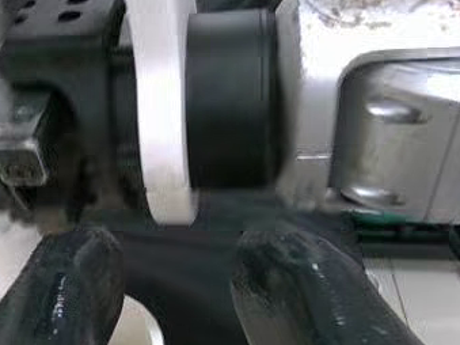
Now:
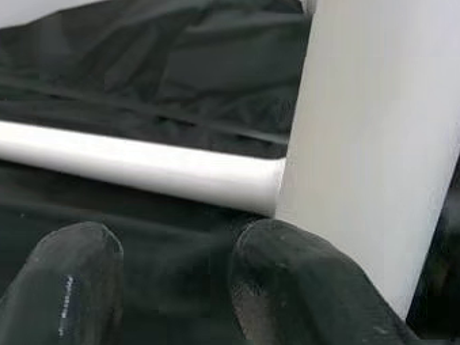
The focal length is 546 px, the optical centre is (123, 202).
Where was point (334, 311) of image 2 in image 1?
on the gripper
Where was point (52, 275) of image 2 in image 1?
on the gripper
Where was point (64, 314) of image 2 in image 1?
on the gripper
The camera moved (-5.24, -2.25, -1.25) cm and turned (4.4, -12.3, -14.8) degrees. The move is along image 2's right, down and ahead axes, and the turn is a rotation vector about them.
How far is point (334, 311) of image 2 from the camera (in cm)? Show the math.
Match in image 1: it moves with the camera, so can't triangulate
Estimated depth ≈ 6.6 cm
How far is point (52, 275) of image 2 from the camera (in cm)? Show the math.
Match in image 1: it moves with the camera, so can't triangulate
Estimated depth ≈ 7.3 cm
